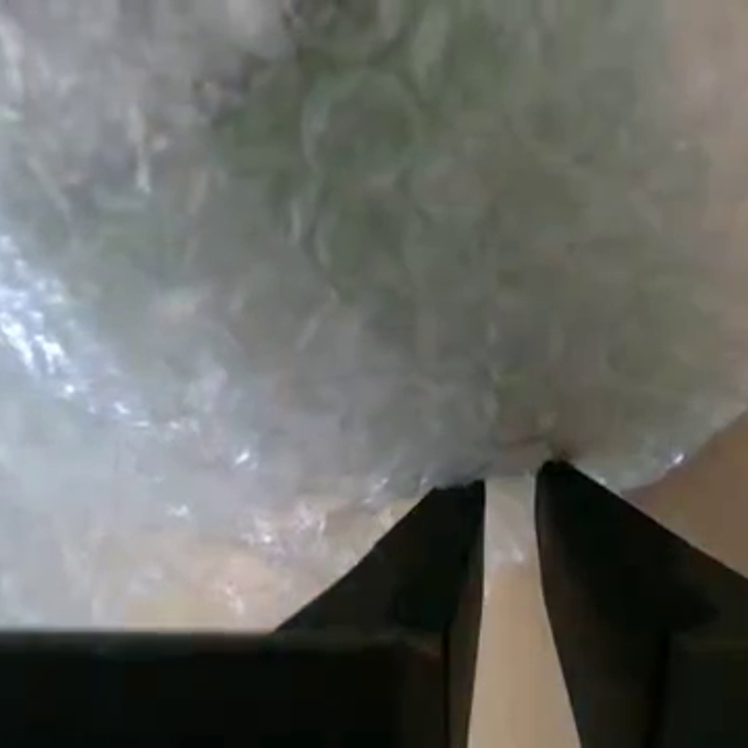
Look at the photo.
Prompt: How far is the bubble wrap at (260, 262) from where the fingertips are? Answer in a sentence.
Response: Right now, the bubble wrap is 2.1 inches from the gripper tips.

